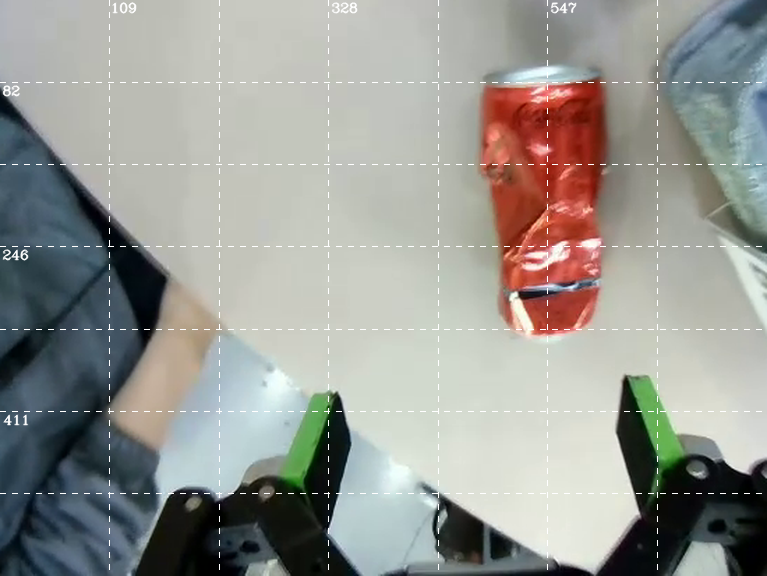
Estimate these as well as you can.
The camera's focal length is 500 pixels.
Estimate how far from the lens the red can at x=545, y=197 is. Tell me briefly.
Maybe 0.199 m.
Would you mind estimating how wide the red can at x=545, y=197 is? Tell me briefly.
0.046 m or so.
